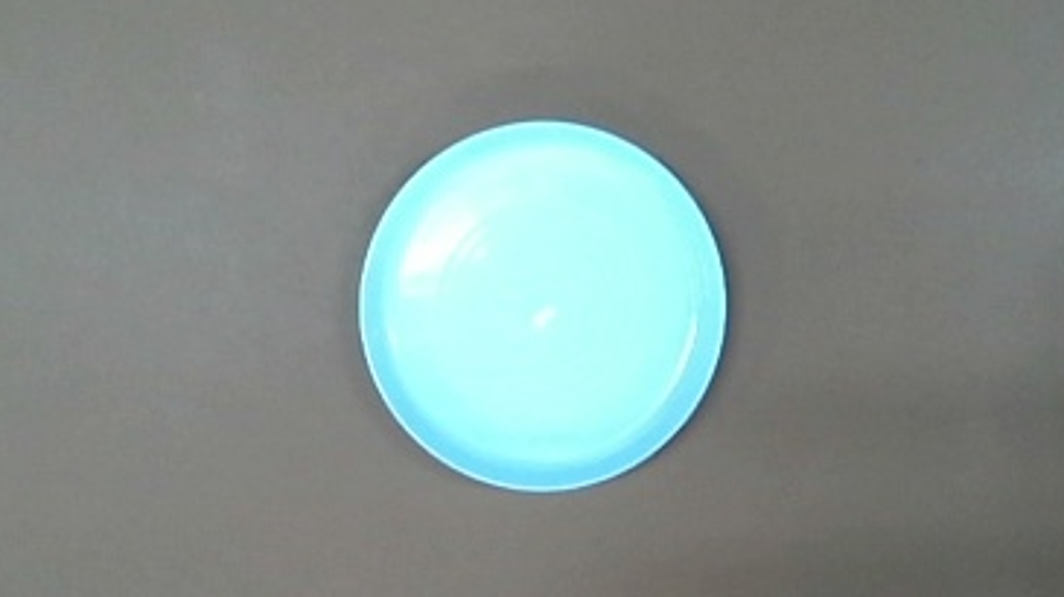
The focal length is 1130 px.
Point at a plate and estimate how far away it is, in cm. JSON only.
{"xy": [540, 269], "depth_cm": 58.0}
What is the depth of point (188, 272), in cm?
60.0
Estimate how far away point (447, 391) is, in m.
0.593
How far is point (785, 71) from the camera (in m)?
0.565
